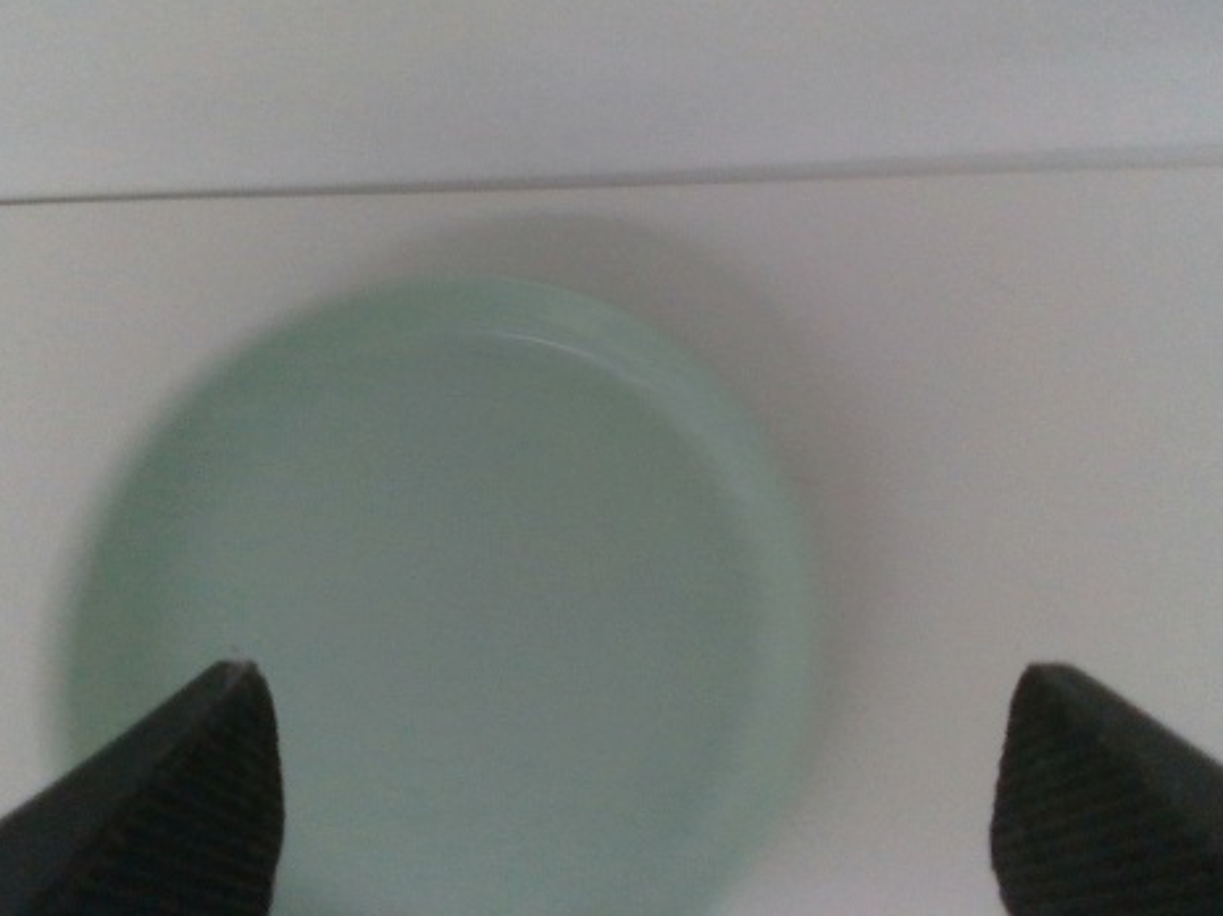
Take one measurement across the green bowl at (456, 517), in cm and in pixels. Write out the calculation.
Real size ≈ 18.9 cm
Edge pixels: (77, 597), (811, 597)
Size in the image = 811 − 77 = 734 px
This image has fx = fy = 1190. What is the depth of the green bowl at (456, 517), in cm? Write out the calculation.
Depth = focal length × real size / size in the image = 1190 × 18.9 / 734 = 30.6 cm
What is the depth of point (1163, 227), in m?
0.303
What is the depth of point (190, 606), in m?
0.308
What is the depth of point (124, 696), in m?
0.307
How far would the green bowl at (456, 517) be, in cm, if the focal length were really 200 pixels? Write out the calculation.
Depth = focal length × real size / size in the image = 200 × 18.9 / 734 = 5.1 cm
